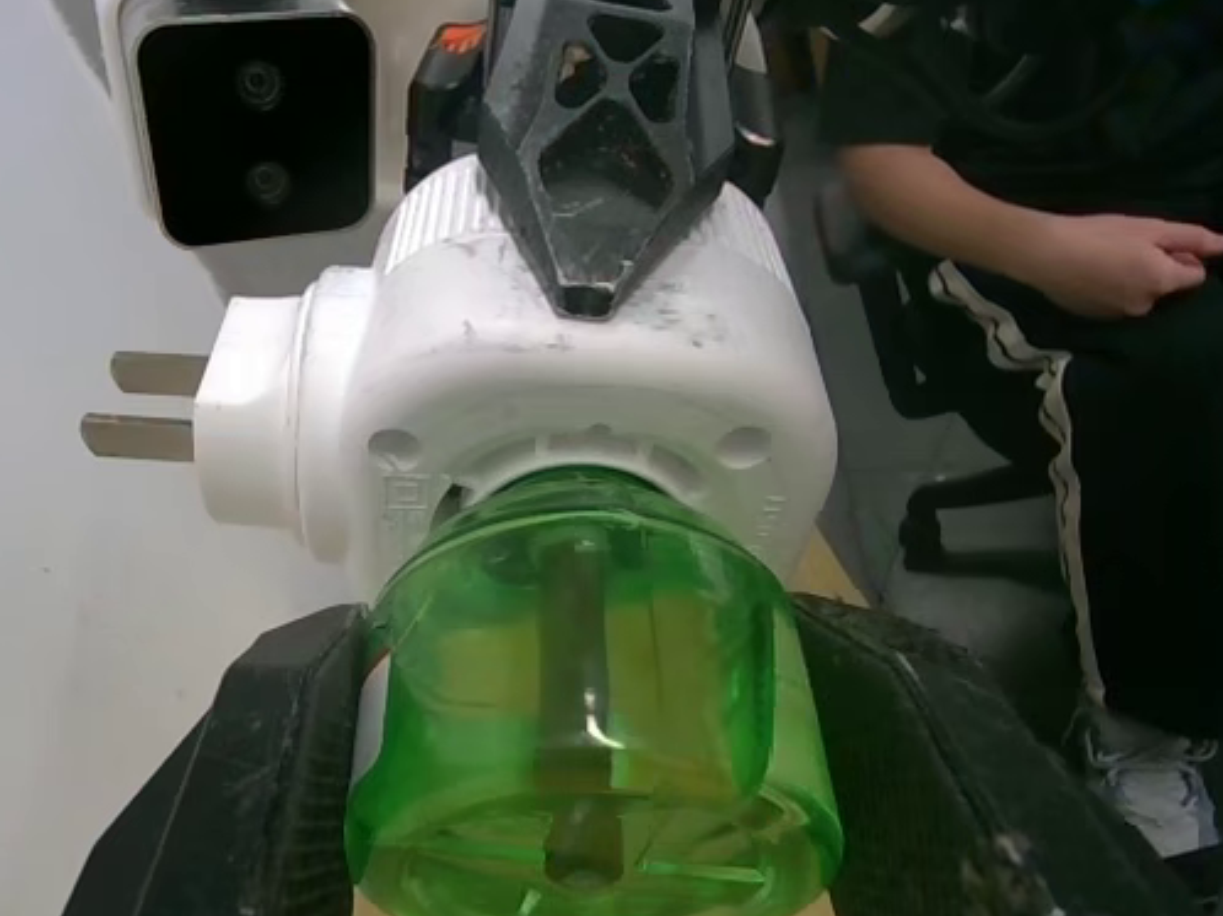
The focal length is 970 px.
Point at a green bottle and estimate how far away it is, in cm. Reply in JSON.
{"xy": [590, 777], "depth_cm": 6.7}
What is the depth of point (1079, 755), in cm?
95.8
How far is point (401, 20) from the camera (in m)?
0.156
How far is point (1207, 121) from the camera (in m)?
0.865
